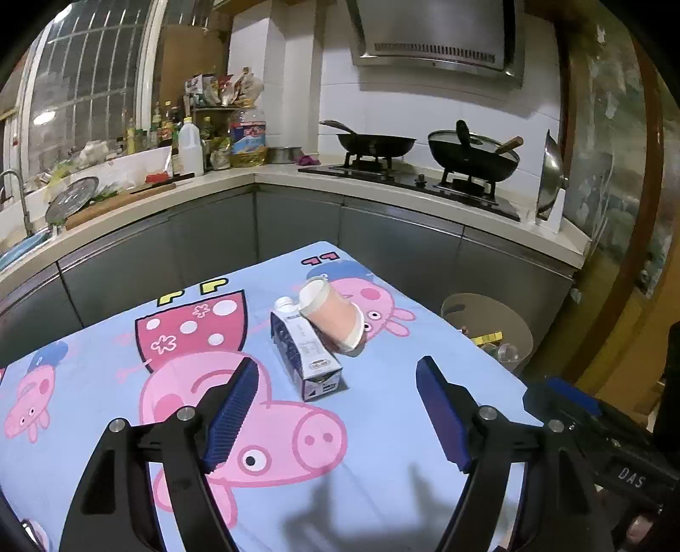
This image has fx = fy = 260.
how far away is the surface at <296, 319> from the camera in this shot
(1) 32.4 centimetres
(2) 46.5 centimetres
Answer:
1
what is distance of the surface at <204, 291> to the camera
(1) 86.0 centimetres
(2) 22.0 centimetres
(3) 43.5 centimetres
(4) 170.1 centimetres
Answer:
3
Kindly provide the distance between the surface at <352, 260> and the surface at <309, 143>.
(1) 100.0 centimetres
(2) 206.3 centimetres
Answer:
1
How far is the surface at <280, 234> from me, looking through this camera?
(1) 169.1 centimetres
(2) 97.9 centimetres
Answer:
2
